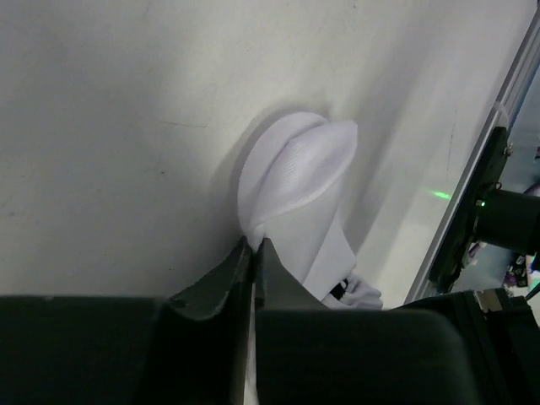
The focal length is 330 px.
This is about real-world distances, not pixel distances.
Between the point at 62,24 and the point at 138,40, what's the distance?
0.8 inches
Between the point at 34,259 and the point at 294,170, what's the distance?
3.7 inches
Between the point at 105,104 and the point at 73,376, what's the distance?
3.4 inches
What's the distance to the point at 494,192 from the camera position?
14.1 inches
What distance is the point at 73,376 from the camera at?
1.2 inches
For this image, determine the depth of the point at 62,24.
3.3 inches
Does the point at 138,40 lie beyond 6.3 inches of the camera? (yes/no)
no
